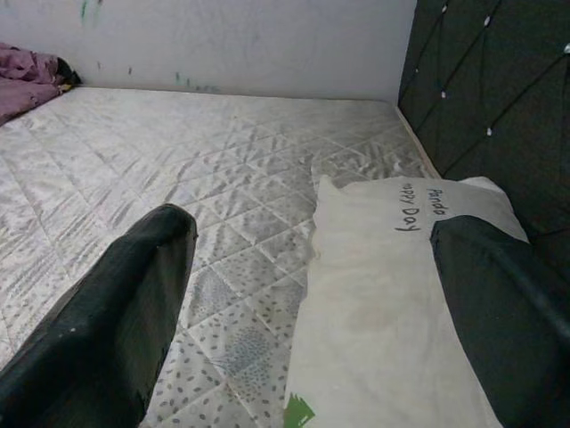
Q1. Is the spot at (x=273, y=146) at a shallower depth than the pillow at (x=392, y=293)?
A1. No

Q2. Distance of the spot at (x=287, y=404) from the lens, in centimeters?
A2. 37.0 cm

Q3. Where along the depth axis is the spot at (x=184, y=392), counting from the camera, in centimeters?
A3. 45.6 cm

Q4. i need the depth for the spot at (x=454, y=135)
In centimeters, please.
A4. 84.3 cm

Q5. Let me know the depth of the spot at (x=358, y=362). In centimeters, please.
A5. 35.1 cm

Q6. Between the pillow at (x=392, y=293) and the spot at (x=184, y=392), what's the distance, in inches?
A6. 11.3 in

